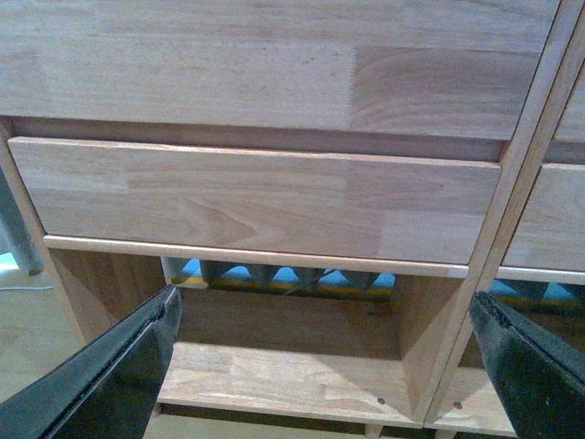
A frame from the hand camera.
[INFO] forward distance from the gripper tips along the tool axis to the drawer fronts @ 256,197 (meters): 0.30
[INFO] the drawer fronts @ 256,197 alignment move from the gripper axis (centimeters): left by 5; down by 11
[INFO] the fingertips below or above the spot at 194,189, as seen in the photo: below
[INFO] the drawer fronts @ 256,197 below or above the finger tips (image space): above
